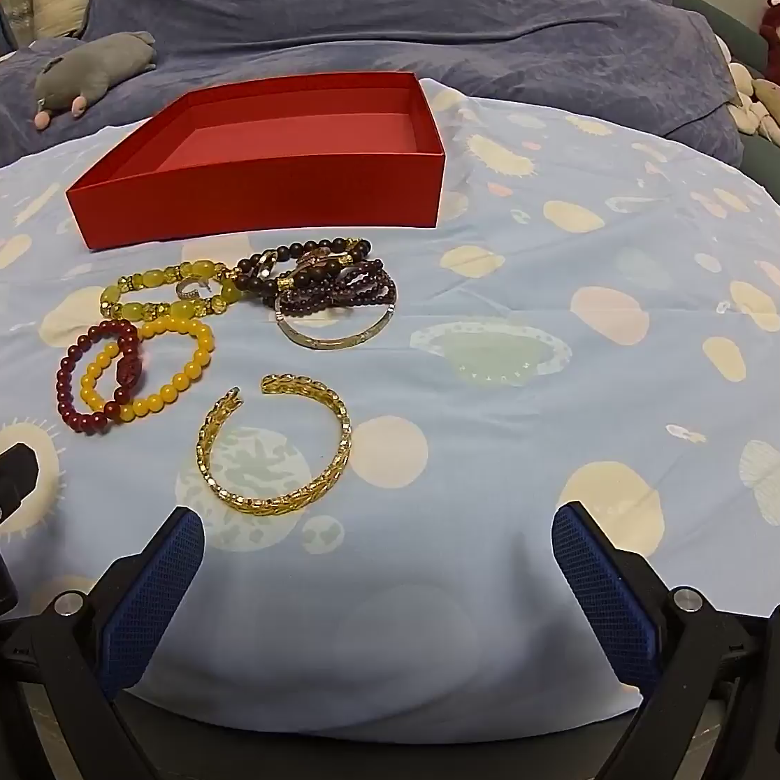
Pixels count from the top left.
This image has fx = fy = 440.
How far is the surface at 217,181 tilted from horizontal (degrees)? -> 90 deg
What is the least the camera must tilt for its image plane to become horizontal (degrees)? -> 37 deg
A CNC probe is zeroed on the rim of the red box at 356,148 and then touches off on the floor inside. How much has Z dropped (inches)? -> 1.8 inches
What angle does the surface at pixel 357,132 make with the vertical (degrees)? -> 89 deg
